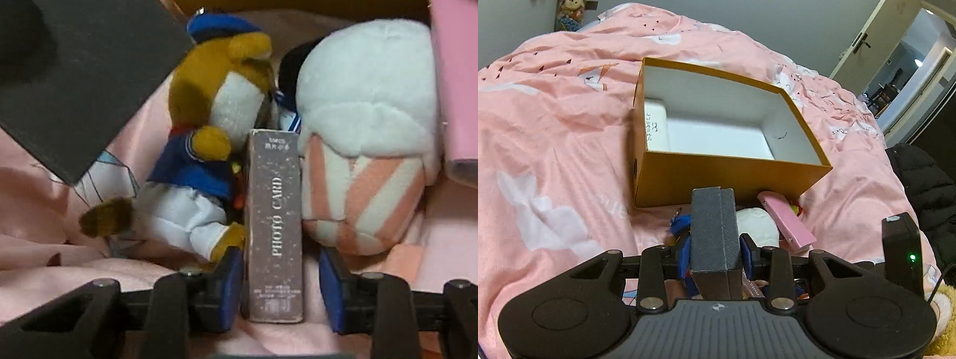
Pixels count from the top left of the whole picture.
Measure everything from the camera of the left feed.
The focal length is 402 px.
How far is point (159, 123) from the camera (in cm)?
24.0
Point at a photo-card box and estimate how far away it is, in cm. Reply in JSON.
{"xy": [275, 224], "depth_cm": 15.5}
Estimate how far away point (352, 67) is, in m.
0.166
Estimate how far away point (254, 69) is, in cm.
18.8
